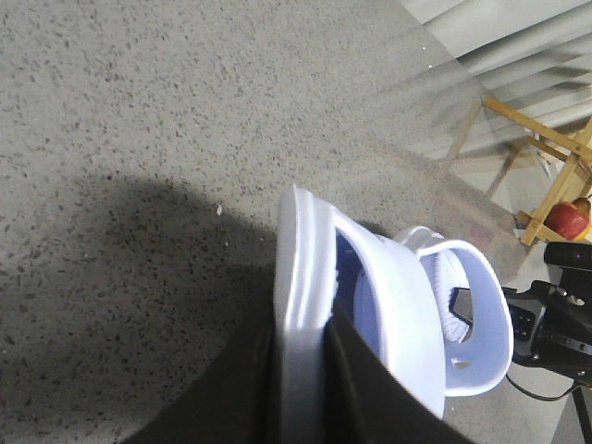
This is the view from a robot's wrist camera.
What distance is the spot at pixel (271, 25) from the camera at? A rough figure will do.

33 cm

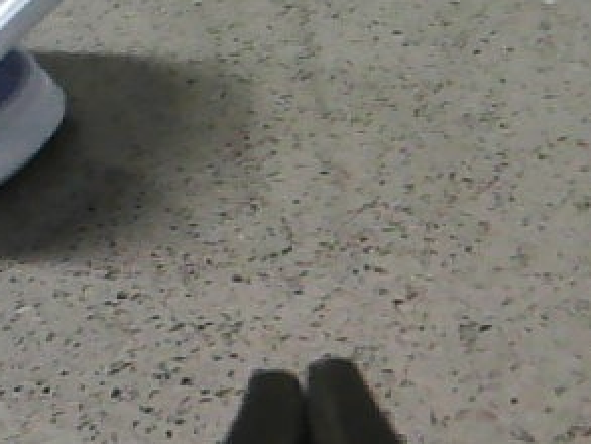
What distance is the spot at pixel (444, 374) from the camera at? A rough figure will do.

23 cm

